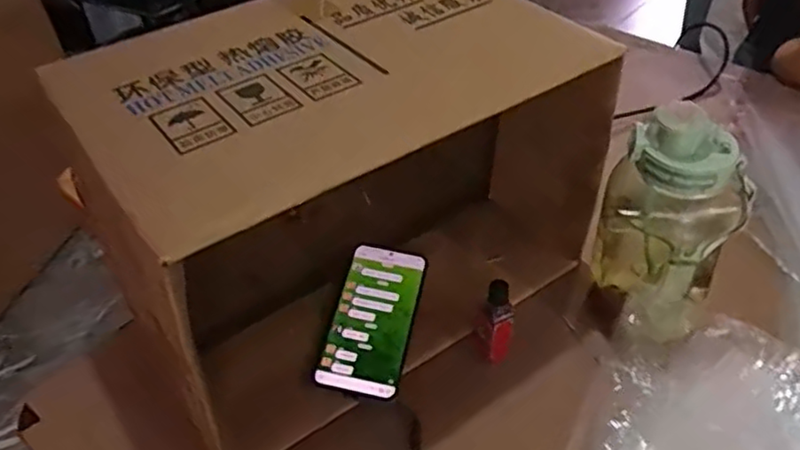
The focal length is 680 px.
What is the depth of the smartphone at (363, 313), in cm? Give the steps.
Edges: (389, 249), (353, 394)
Real size across the line of sight ≈ 13.8 cm
Apparent size = √((389 - 353)² + (394 - 249)²) = 149 px
Distance from the camera = focal length × real size / apparent size = 680 × 13.8 / 149 = 63.0 cm
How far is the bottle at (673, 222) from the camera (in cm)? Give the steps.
Edges: (721, 127), (623, 322)
Real size across the line of sight ≈ 18.3 cm
Apparent size = √((721 - 623)² + (322 - 127)²) = 218 px
Distance from the camera = focal length × real size / apparent size = 680 × 18.3 / 218 = 57.1 cm
